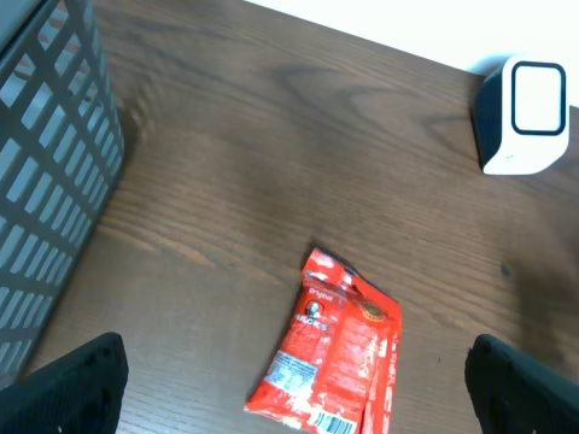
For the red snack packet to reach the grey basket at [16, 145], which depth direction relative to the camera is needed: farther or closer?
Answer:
Closer.
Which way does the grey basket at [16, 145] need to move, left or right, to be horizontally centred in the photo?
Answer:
Right.
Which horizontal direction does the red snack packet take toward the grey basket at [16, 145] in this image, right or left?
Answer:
Left.
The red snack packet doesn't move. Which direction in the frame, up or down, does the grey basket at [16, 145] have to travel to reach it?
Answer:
Down.
